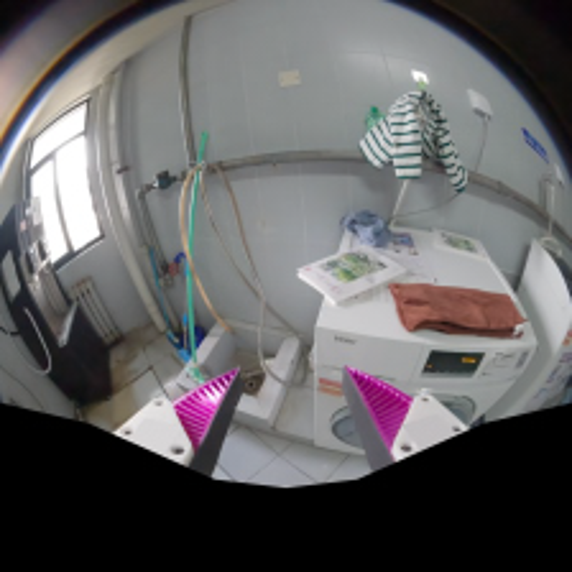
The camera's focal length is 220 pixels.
Length of the straight line joining the spot at pixel (108, 264) and the striped green-and-white garment located at (414, 134)? Tell me briefly.

Best guess: 221.2 centimetres.

how far away is the tiled floor located at (277, 435) from the camera in this shot
Answer in a sentence.

It's 99.7 centimetres away.

Where in the image do you see a white washing machine, and how far from the camera (in centimeters)?

(435, 358), 33.0 centimetres

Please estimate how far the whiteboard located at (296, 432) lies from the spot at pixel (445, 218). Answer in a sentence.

I can't tell, because I don't see any whiteboard.

depth check: the reddish-brown towel vs the spot at pixel (157, 376), which is farther
Answer in a sentence.

The spot at pixel (157, 376) is further away.

